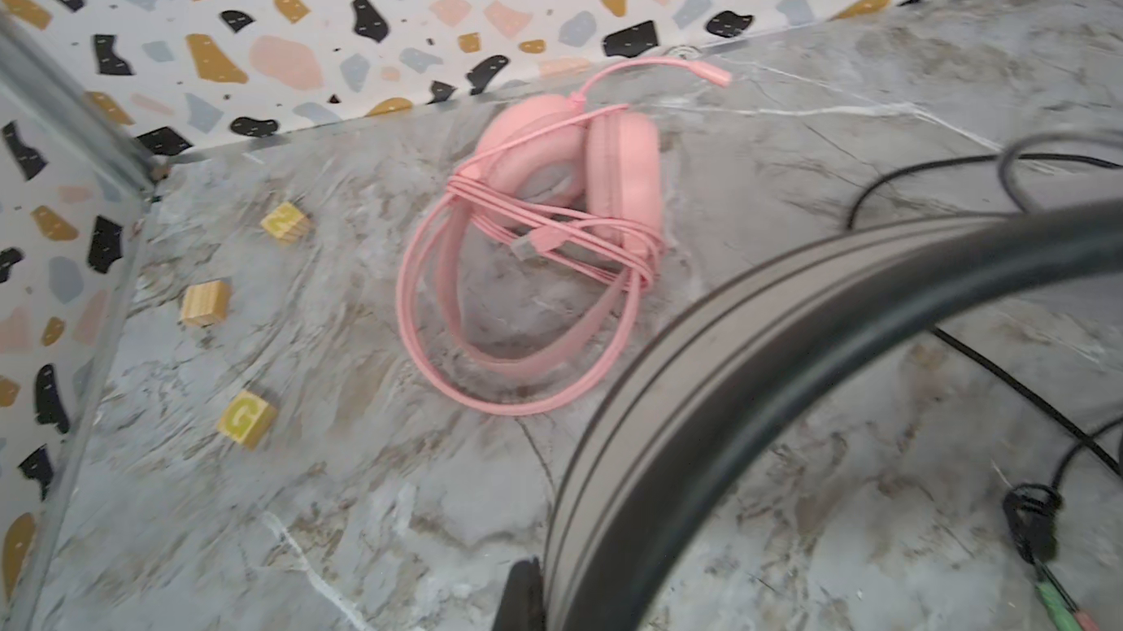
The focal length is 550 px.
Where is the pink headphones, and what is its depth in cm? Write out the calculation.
Position in the image: (543, 132)
Endpoints: (451, 173), (658, 266)
Size in pixels = sqrt((658 - 451)**2 + (266 - 173)**2) = 227 px
True size ~ 16.1 cm
Depth = focal length * true size / size in pixels = 550 * 16.1 / 227 = 39.0 cm
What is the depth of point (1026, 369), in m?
0.351
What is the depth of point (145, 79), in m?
0.514
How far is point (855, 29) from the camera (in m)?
0.523
